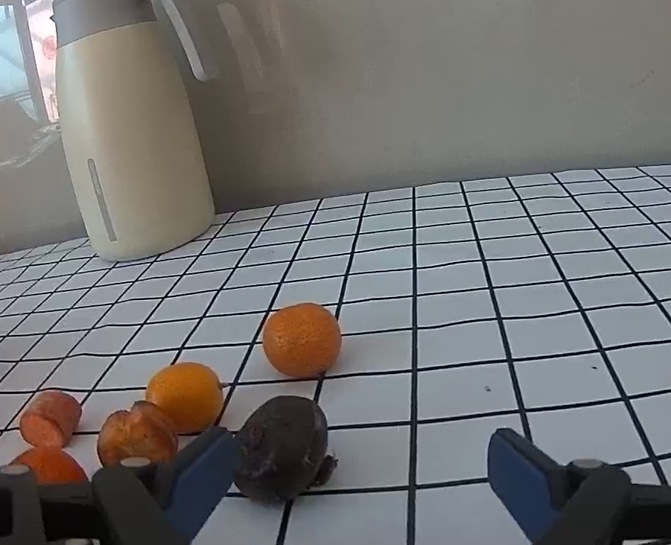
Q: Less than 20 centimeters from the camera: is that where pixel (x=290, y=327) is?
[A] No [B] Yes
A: A
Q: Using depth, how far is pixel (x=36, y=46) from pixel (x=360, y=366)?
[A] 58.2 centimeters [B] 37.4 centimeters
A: A
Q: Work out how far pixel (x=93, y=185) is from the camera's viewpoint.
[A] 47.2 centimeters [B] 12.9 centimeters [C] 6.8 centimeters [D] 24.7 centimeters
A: A
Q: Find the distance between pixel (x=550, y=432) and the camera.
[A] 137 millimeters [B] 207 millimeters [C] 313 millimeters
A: B
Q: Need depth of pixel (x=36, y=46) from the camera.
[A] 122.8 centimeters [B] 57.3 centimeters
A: B
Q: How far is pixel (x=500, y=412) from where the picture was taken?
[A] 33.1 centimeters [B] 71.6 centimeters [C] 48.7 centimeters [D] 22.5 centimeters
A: D
